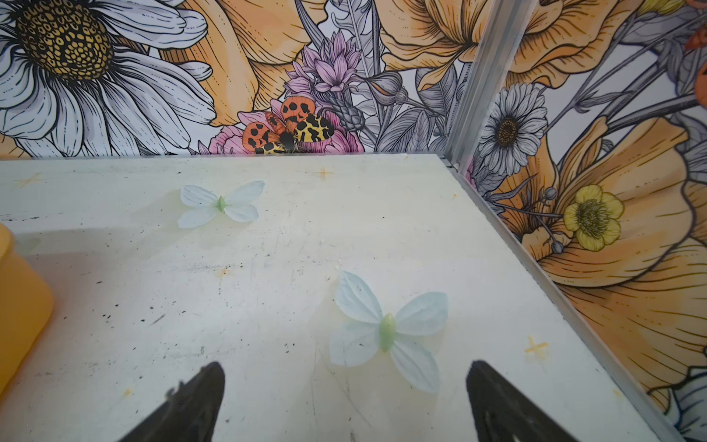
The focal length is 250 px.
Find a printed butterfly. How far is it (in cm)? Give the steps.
Pixel: (300, 126)
Opposite edges: (244, 146), (316, 115)
Size in the image = sqrt((316 - 244)^2 + (146 - 115)^2) = 78 px
Actual size: about 13.5 cm
Depth = focal length * actual size / size in the image = 250 * 13.5 / 78 = 43.3 cm
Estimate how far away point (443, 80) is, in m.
0.405
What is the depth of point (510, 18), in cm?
32.9
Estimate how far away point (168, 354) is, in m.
0.183
